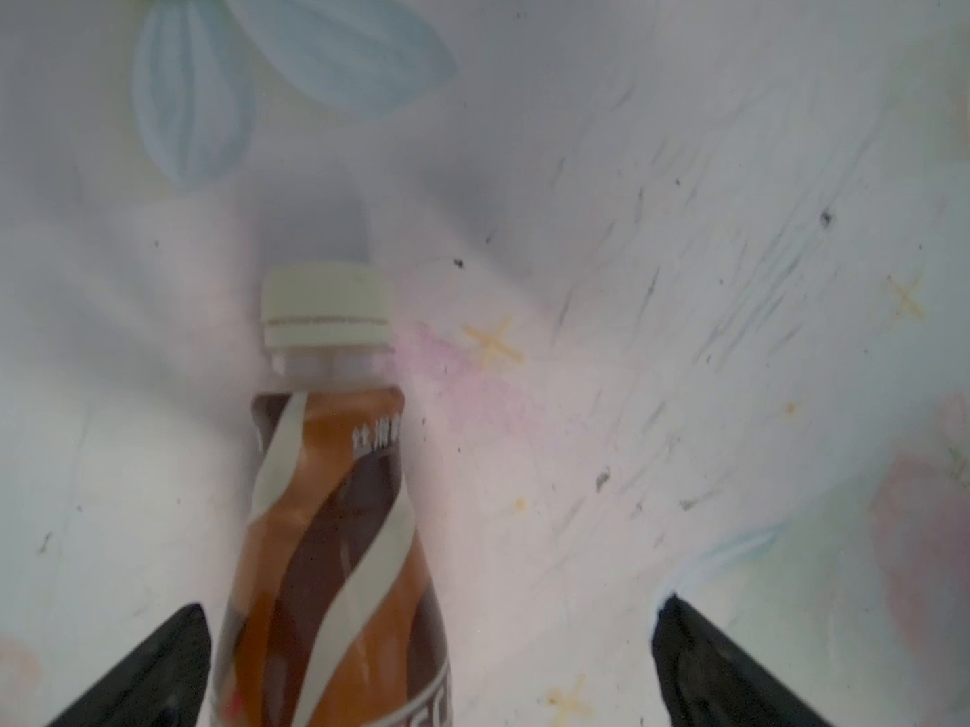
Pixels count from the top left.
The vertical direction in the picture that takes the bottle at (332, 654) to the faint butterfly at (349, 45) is up.
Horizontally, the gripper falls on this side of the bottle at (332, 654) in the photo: right
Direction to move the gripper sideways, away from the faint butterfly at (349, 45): right.
